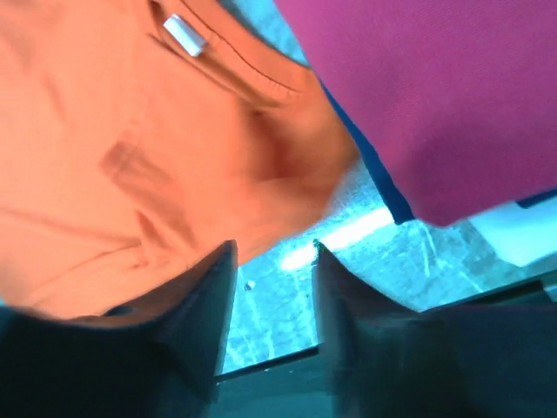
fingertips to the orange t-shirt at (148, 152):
193 millimetres
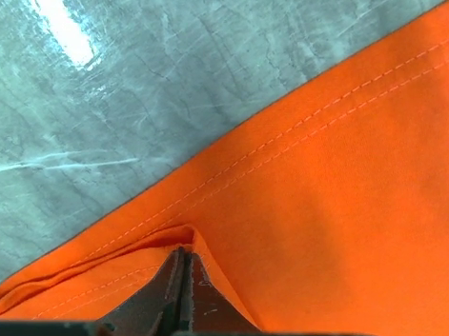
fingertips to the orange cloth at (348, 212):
72 millimetres
